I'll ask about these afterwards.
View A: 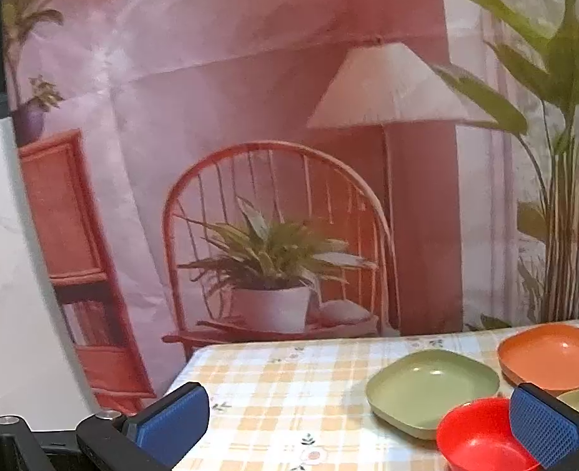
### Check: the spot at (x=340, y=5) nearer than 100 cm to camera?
yep

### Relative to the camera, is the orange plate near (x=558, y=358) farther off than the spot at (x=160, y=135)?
nope

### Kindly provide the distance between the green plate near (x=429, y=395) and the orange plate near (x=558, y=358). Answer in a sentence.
distance from the green plate near (x=429, y=395) to the orange plate near (x=558, y=358) is roughly 18.7 cm

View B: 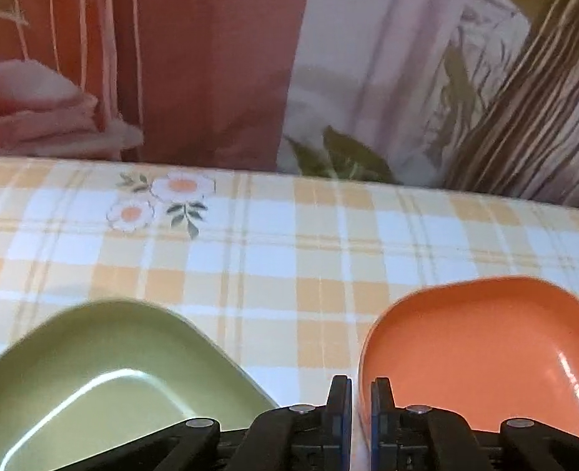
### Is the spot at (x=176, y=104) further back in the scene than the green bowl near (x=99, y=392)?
yep

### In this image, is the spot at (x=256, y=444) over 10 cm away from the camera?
nope

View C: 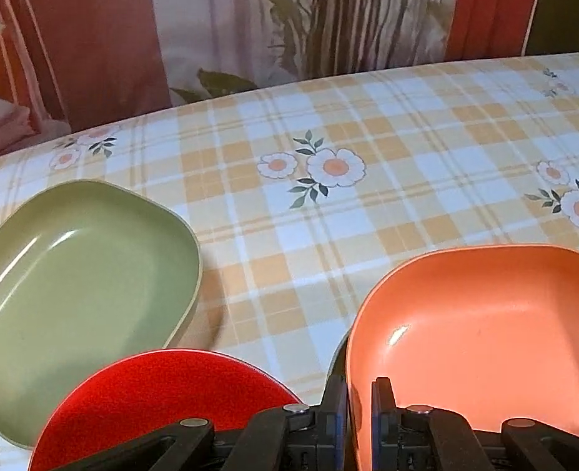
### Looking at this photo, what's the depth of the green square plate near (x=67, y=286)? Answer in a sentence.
Looking through the camera, the green square plate near (x=67, y=286) is about 25.0 cm away.

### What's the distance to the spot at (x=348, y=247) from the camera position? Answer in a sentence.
The range from the camera to the spot at (x=348, y=247) is 26.6 cm.

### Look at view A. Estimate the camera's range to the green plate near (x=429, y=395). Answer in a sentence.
In camera coordinates, the green plate near (x=429, y=395) has a depth of 52.8 cm.

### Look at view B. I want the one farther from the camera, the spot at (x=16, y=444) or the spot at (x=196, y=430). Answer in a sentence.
Ranking the spot at (x=16, y=444) and the spot at (x=196, y=430) by depth, the farther comes out as the spot at (x=16, y=444).

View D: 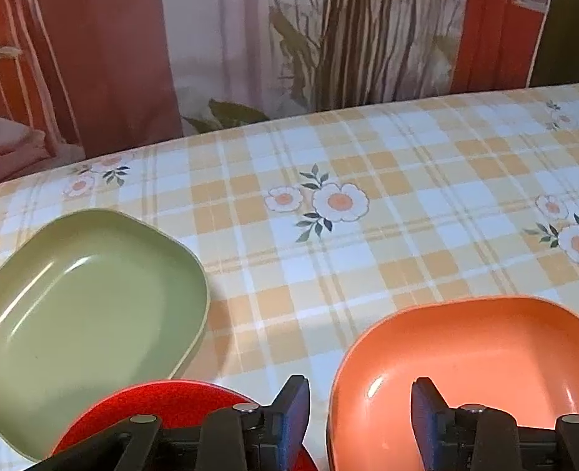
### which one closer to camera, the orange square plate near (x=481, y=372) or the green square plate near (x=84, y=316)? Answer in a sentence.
Between the green square plate near (x=84, y=316) and the orange square plate near (x=481, y=372), the nearer to the camera turns out to be the orange square plate.

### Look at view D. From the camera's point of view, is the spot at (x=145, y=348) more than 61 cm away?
nope

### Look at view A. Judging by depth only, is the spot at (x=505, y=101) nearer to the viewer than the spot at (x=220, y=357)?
yep

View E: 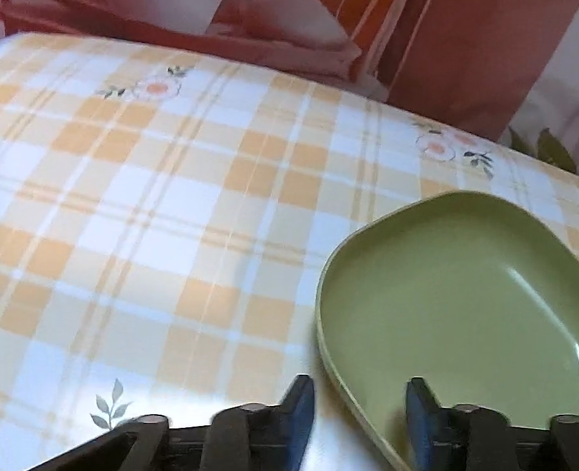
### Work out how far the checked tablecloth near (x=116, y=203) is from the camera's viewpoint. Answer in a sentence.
In camera coordinates, the checked tablecloth near (x=116, y=203) has a depth of 22.0 cm.

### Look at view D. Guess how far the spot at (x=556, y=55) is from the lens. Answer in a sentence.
In camera coordinates, the spot at (x=556, y=55) has a depth of 46.6 cm.

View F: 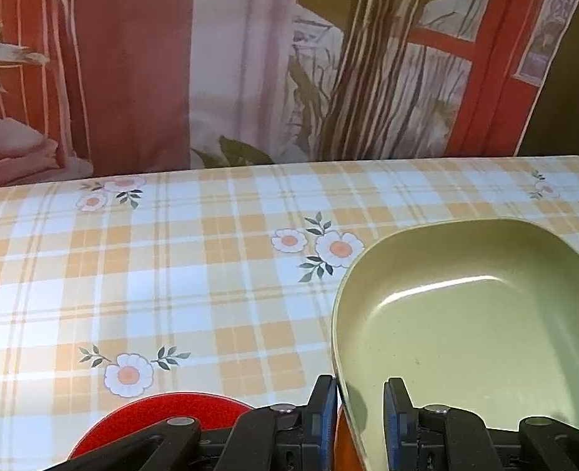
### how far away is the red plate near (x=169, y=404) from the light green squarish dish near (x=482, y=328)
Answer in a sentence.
Measured in 3D, the distance from the light green squarish dish near (x=482, y=328) to the red plate near (x=169, y=404) is 14.3 cm.

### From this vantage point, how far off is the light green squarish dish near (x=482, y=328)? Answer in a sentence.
The camera's distance to the light green squarish dish near (x=482, y=328) comes out to 19.0 cm.

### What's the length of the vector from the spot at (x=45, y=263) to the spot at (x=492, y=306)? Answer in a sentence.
The vector from the spot at (x=45, y=263) to the spot at (x=492, y=306) has a length of 29.8 cm.

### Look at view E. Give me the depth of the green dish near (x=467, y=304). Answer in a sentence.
Relative to the camera, the green dish near (x=467, y=304) sits at a depth of 19.9 cm.

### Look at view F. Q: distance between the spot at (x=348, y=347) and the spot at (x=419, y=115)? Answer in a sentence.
Going straight from the spot at (x=348, y=347) to the spot at (x=419, y=115) covers 36.6 cm.

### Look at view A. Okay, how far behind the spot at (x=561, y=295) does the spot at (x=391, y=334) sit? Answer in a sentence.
Compared with the spot at (x=561, y=295), the spot at (x=391, y=334) is farther from the lens by 10.9 cm.

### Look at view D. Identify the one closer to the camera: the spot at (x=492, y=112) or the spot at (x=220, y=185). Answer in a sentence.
Comparing the spot at (x=492, y=112) with the spot at (x=220, y=185), the nearer to the camera is the spot at (x=220, y=185).

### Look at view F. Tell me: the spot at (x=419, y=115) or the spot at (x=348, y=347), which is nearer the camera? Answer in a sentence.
Of the spot at (x=348, y=347) and the spot at (x=419, y=115), the one nearer the lens is the spot at (x=348, y=347).

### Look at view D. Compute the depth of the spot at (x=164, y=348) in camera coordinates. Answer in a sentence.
Along the camera's viewing axis, the spot at (x=164, y=348) is 24.8 cm out.

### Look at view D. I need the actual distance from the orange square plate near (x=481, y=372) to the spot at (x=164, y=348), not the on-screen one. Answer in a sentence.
The vector from the orange square plate near (x=481, y=372) to the spot at (x=164, y=348) has a length of 16.9 cm.

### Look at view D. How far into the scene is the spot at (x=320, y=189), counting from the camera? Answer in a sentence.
The photo places the spot at (x=320, y=189) at a depth of 33.0 cm.

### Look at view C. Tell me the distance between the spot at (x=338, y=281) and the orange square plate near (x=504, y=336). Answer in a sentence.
The estimated distance from the orange square plate near (x=504, y=336) to the spot at (x=338, y=281) is 9.4 cm.

